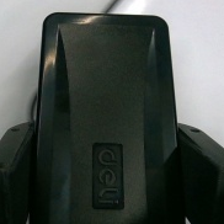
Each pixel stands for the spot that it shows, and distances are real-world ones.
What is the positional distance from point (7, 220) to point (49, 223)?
0.49 inches

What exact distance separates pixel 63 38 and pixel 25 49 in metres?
0.06

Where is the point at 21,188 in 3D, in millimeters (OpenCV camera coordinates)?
(-24, 21, 68)

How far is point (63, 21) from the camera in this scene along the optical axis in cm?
9.3

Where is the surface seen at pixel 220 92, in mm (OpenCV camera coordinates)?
(50, -9, 132)

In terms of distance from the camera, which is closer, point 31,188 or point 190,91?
point 31,188

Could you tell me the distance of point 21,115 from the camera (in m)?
0.13

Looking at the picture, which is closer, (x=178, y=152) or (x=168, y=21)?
(x=178, y=152)

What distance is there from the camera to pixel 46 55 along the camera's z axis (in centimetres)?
8.7

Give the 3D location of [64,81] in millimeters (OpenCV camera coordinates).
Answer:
(-15, -10, 84)

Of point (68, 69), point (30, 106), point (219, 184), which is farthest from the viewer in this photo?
point (30, 106)

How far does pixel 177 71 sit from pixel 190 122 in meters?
0.03

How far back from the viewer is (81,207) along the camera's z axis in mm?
71

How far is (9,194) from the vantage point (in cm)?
6.0

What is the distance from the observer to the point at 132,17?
0.10m

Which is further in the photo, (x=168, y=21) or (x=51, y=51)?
(x=168, y=21)

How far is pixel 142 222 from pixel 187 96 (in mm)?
74

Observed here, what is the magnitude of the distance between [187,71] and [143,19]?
0.155 feet

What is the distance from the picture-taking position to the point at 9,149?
0.07 metres

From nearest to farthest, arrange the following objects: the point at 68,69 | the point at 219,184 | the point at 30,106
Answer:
the point at 219,184 < the point at 68,69 < the point at 30,106

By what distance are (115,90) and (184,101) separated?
0.181 feet

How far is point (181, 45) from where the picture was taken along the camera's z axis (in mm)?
139

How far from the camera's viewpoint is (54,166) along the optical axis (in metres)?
0.07
